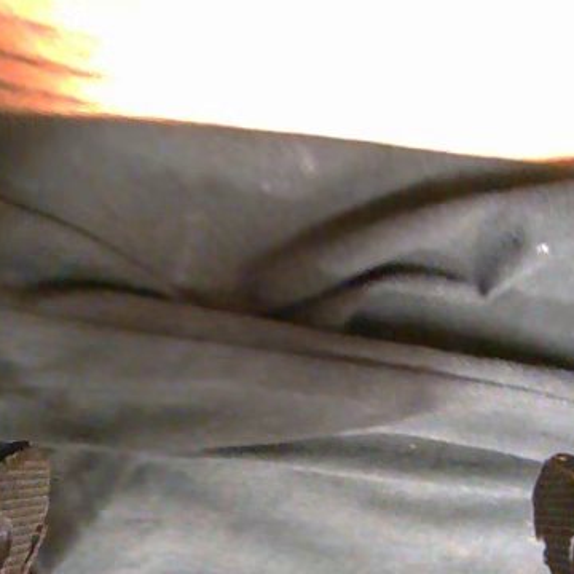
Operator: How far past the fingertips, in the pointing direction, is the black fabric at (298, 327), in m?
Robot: Approx. 0.057 m.
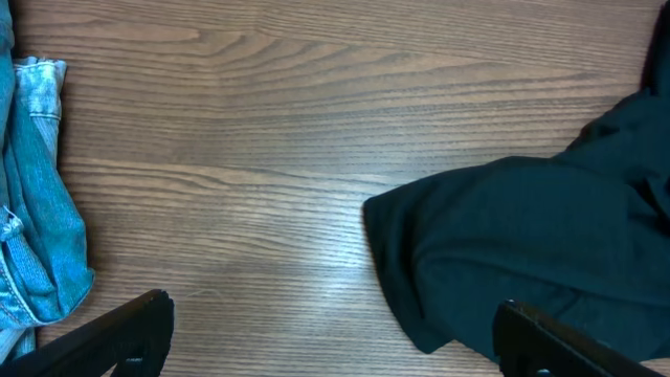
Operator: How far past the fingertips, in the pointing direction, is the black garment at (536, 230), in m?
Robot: Approx. 0.148 m.
